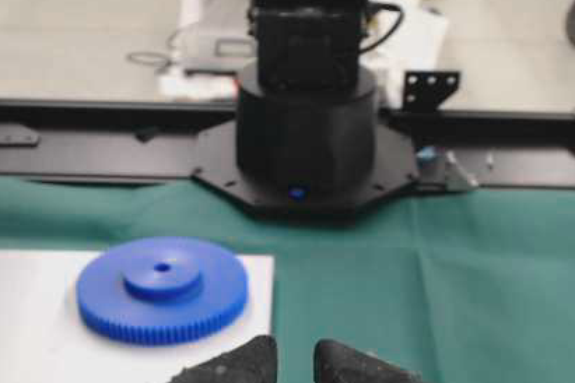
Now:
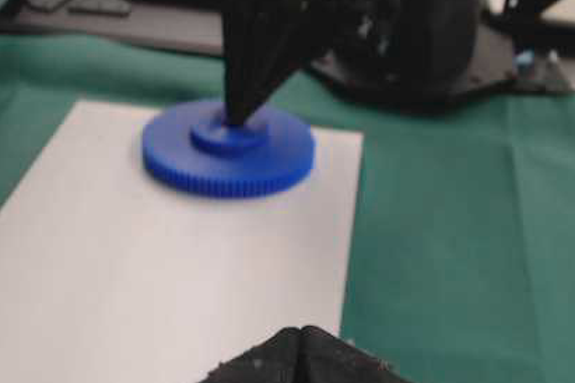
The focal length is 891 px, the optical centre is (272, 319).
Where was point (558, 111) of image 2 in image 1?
[461, 209]
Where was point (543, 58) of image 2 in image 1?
[442, 156]
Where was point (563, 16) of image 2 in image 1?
[460, 106]
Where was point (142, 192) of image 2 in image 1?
[58, 344]
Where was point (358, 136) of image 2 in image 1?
[270, 258]
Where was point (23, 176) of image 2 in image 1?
out of view
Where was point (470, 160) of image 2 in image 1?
[380, 271]
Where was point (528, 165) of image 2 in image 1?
[436, 271]
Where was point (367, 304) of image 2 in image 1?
out of view
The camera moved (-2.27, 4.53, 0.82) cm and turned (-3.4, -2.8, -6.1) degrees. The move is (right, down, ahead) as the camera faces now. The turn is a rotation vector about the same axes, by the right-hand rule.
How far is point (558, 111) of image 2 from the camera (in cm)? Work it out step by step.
Match in image 1: (461, 209)
Lens distortion: small
Without the rotation = (461, 209) rotated by (3.4, 2.8, 6.1) degrees = (523, 177)
Parallax in y = 177 - 111 = 66 px
Pixels from centre = 177 - 319 = -142 px
Depth = (focal length * move down - pixels from centre * move ahead) / parallax = (891 * 4.53 - (-142) * 0.82) / 66 = (4036.23 - (-116.44)) / 66 = 4152.67 / 66 = 62.9 cm
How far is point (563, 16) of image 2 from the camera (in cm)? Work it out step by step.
Match in image 1: (460, 106)
Lens distortion: small
Without the rotation = (460, 106) rotated by (3.4, 2.8, 6.1) degrees = (534, 71)
Parallax in y = 71 - 16 = 55 px
Pixels from centre = 71 - 319 = -248 px
Depth = (focal length * move down - pixels from centre * move ahead) / parallax = (891 * 4.53 - (-248) * 0.82) / 55 = (4036.23 - (-203.36)) / 55 = 4239.59 / 55 = 77.1 cm
